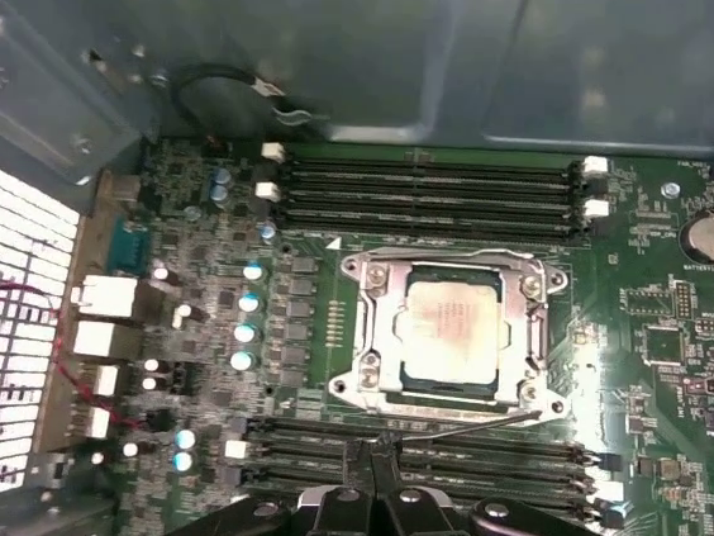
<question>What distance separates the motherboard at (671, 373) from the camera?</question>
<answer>~221 mm</answer>
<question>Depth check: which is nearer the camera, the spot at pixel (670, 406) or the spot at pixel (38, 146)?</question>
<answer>the spot at pixel (38, 146)</answer>
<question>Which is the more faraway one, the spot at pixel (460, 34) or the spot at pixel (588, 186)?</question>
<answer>the spot at pixel (588, 186)</answer>
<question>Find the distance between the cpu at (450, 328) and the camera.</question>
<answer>~222 mm</answer>
